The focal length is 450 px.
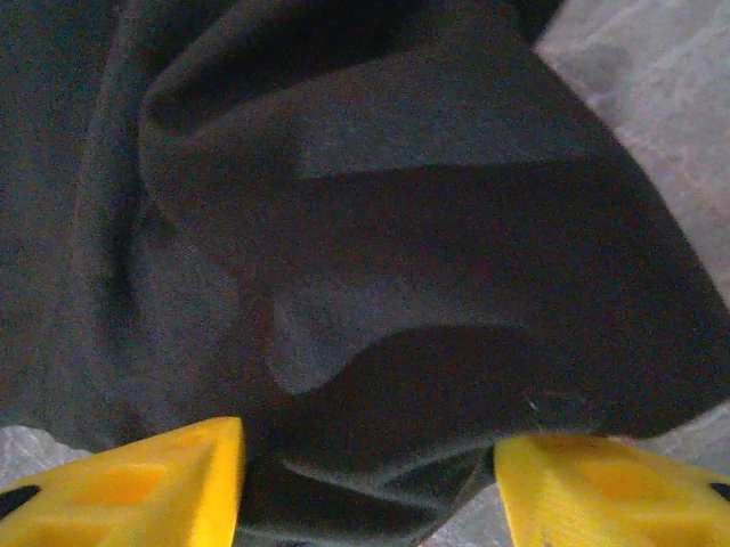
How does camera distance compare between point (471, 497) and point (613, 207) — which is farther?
point (471, 497)

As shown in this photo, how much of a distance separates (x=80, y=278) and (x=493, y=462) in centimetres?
10.4

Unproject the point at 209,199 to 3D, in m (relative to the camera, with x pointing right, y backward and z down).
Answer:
(-0.030, -0.082, -0.013)

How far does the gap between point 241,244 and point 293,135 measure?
2.2 centimetres

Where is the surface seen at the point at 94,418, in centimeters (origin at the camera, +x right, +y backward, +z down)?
(-7.7, -12.3, 4.1)

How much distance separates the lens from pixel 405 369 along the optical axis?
0.249 feet

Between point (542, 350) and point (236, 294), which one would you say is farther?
point (236, 294)

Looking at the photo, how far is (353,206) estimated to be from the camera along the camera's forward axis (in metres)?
0.075

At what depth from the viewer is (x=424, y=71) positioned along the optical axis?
0.069 meters

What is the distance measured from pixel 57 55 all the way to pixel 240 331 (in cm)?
7.3

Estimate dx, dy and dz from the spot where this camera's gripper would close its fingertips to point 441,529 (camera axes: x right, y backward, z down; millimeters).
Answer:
(17, -11, 26)

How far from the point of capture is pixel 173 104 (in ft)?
0.275

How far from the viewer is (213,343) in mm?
98

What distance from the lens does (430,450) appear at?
72mm

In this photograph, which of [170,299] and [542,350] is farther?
[170,299]

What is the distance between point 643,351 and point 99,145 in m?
0.112

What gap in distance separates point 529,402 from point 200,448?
2.18 inches

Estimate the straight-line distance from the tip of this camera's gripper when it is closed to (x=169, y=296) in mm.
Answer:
55

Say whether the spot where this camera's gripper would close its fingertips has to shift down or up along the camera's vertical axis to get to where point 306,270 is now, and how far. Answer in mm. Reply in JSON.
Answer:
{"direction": "up", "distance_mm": 35}

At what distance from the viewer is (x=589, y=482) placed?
0.220 ft

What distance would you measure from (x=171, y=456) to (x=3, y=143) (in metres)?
0.090

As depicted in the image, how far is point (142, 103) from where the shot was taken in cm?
8.8

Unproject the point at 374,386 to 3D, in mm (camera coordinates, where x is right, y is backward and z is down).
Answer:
(1, -78, 21)

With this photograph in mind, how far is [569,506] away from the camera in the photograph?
63mm

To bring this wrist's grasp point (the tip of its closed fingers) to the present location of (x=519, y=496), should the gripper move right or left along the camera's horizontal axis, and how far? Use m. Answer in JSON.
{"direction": "right", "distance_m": 0.027}
